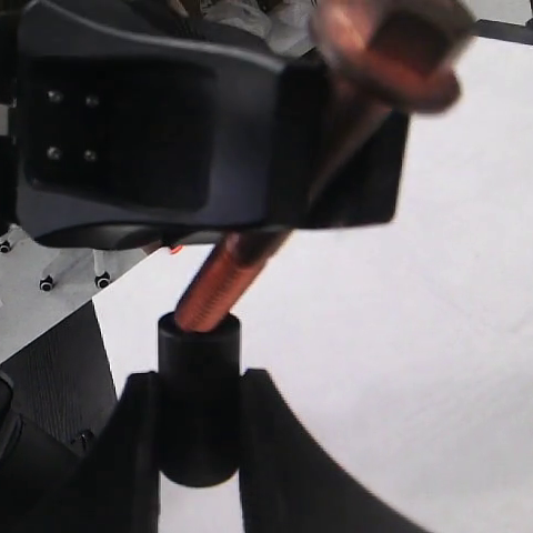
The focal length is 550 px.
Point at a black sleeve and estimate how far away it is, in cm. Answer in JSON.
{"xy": [199, 355], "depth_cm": 10.5}
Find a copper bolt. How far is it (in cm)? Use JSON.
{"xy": [233, 278], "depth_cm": 9.7}
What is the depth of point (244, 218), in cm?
8.3
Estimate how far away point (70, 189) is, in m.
0.109
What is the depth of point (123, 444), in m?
0.088
